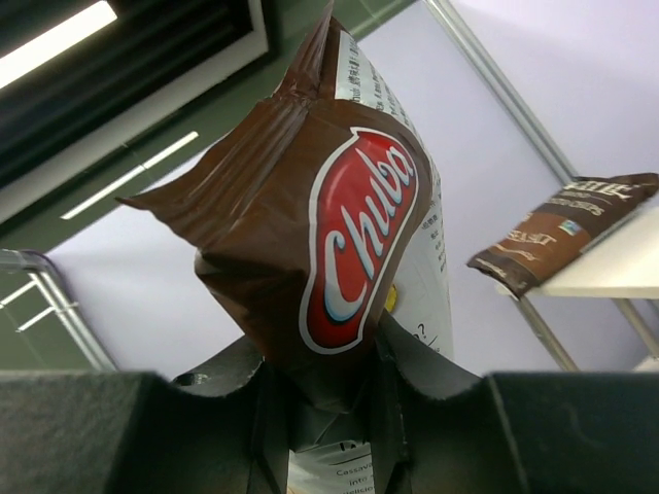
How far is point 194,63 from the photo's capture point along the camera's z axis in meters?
2.238

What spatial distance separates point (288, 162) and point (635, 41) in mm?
747

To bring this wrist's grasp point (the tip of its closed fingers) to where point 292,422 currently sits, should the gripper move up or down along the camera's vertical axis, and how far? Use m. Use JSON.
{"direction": "down", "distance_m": 0.028}

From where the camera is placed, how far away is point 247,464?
0.213 feet

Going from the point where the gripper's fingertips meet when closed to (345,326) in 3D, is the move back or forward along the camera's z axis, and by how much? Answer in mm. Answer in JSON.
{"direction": "back", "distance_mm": 58}

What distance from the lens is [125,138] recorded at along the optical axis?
7.398ft

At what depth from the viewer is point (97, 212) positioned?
242.0cm

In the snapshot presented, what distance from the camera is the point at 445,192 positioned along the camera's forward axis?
0.875 metres

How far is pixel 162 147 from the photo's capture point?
7.798ft

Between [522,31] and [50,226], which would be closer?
[522,31]

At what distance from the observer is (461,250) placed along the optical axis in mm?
869

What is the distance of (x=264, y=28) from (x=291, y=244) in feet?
8.159

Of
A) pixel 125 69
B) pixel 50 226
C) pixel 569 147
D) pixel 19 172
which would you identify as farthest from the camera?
pixel 50 226

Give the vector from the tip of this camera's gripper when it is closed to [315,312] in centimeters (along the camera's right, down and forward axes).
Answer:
(-0.2, -0.7, -6.5)

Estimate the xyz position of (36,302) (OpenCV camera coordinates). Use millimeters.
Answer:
(-1931, 328, 2590)

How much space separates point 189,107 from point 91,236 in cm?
176.6

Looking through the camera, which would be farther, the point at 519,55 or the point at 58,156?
the point at 58,156

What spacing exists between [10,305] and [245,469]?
327.9cm

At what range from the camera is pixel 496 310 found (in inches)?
34.05

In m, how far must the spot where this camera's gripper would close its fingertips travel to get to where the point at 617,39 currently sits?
0.728

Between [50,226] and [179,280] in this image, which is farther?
[50,226]

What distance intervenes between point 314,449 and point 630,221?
0.652m

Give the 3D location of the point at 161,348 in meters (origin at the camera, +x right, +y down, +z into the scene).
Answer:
(-0.355, 0.200, 0.827)

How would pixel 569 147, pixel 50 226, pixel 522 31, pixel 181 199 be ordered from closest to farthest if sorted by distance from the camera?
pixel 181 199 → pixel 522 31 → pixel 569 147 → pixel 50 226

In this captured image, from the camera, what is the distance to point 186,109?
2.370m

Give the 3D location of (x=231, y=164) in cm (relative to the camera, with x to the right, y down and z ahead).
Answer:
(-2.1, -1.8, 8.4)

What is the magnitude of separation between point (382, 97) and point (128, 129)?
2.525 metres
